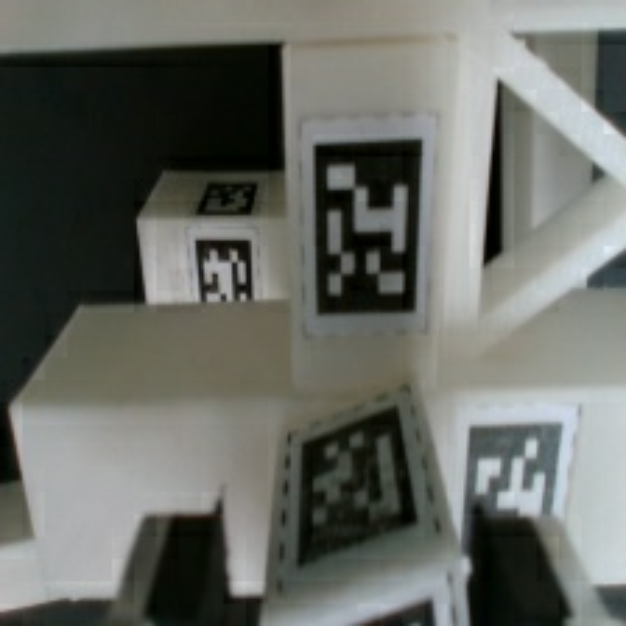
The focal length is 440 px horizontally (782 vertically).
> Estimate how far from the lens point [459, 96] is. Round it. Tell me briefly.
Measured from the camera, point [459, 96] is 8 centimeters away.
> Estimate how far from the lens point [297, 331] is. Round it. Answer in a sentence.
From the viewpoint of this photo, point [297, 331] is 9 centimeters away.
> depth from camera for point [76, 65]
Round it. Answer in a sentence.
The estimated depth of point [76, 65] from the camera is 18 centimeters.
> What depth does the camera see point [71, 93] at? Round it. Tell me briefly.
The depth of point [71, 93] is 18 centimeters.
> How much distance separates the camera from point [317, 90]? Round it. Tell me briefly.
The distance from the camera to point [317, 90] is 8 centimeters.
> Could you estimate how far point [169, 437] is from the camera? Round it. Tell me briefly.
Looking through the camera, point [169, 437] is about 9 centimeters away.
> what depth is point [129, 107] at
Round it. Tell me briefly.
The camera sees point [129, 107] at a depth of 18 centimeters.
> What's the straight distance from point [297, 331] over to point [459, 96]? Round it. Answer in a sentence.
Point [459, 96] lies at a distance from point [297, 331] of about 4 centimeters.
